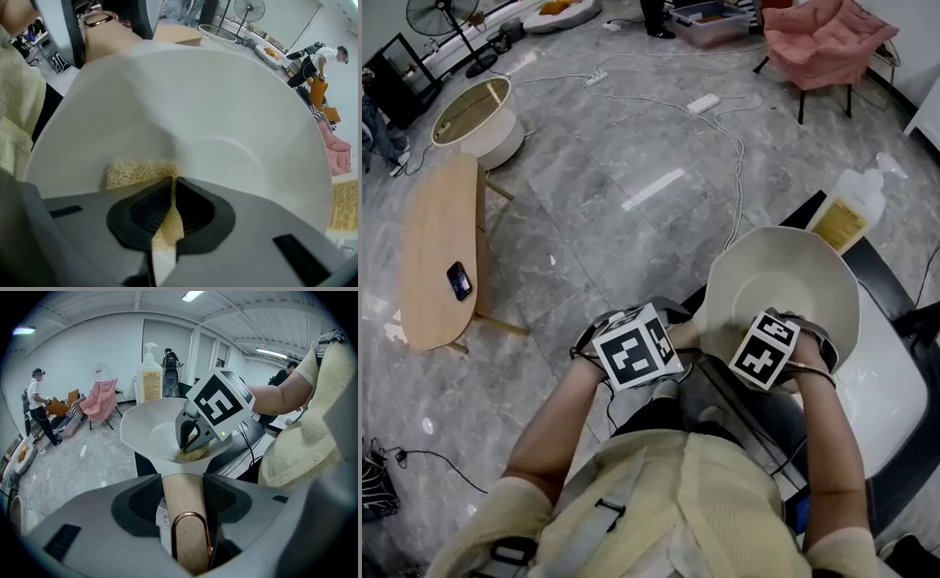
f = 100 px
I want to know how far the thin yellow scrubbing cloth at pixel 136,174 is from the pan at pixel 230,121. Give it in centimeters.
about 13.5 cm
What depth would a depth sensor at the camera report for the thin yellow scrubbing cloth at pixel 136,174? Give it in centimeters.
about 12.1 cm
What's farther from the viewpoint: the spot at pixel 245,88 or the pan at pixel 230,121?
the pan at pixel 230,121
